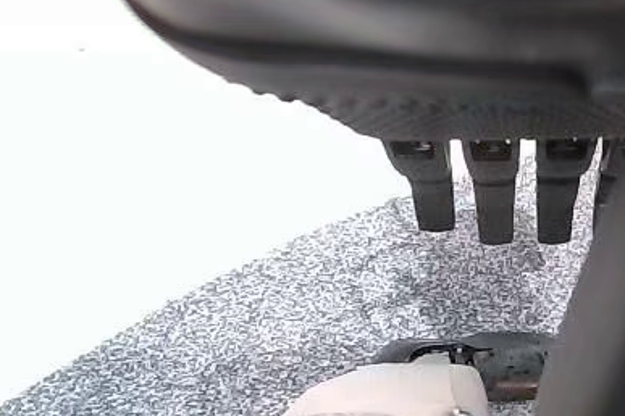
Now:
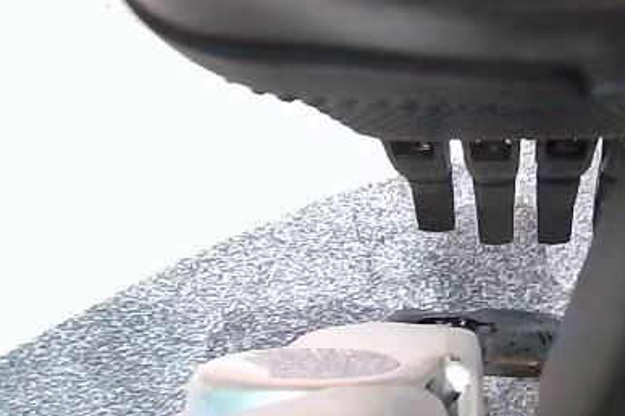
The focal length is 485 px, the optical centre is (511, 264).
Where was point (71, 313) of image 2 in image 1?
[59, 365]
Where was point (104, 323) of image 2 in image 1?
[92, 373]
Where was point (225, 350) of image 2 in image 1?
[218, 394]
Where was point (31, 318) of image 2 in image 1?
[17, 372]
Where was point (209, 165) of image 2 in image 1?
[192, 204]
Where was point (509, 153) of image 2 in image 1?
on the gripper
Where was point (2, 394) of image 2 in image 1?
out of view
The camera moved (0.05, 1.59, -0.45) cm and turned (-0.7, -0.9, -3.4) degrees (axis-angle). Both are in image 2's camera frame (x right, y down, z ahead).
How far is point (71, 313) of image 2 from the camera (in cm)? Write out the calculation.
Match in image 1: (59, 365)
Lens distortion: small
Corrected for the turn = (59, 365) rotated by (0.7, 0.9, 3.4) degrees = (69, 331)
Shift in y = 331 - 313 = 18 px
Pixels from centre = 331 - 264 = 67 px
Depth = (focal length * move down - pixels from centre * move ahead) / shift = (485 * 1.59 - 67 * (-0.45)) / 18 = (771.15 - (-30.15)) / 18 = 801.3 / 18 = 44.5 cm
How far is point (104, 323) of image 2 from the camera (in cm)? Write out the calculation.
Match in image 1: (92, 373)
Lens distortion: small
Corrected for the turn = (92, 373) rotated by (0.7, 0.9, 3.4) degrees = (101, 341)
Shift in y = 341 - 323 = 18 px
Pixels from centre = 341 - 264 = 77 px
Depth = (focal length * move down - pixels from centre * move ahead) / shift = (485 * 1.59 - 77 * (-0.45)) / 18 = (771.15 - (-34.65)) / 18 = 805.8 / 18 = 44.8 cm
